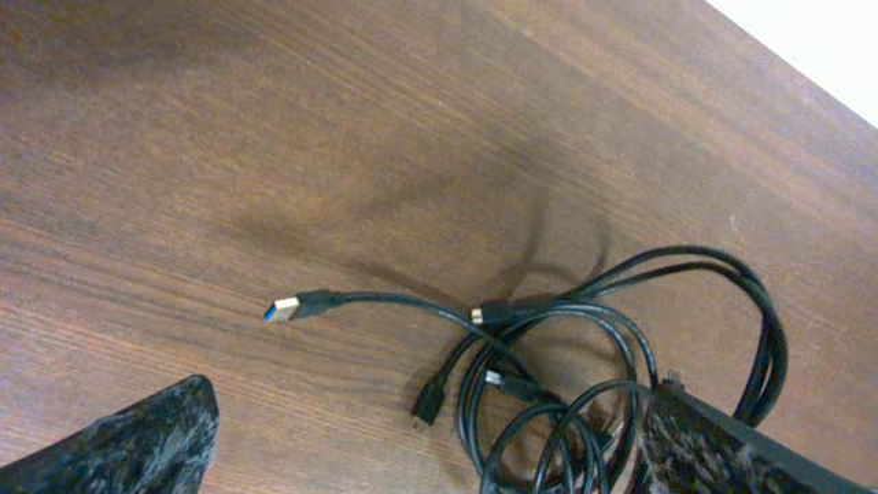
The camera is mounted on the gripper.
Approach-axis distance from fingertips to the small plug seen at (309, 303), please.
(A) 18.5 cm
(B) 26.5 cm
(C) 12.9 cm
C
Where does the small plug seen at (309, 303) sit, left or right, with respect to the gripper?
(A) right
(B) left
B
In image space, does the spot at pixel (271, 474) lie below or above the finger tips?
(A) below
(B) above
A
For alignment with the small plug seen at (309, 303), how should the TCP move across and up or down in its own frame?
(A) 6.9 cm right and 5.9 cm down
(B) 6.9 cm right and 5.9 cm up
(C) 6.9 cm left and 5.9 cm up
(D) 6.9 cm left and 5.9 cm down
D
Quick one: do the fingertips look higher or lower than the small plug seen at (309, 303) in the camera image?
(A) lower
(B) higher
A
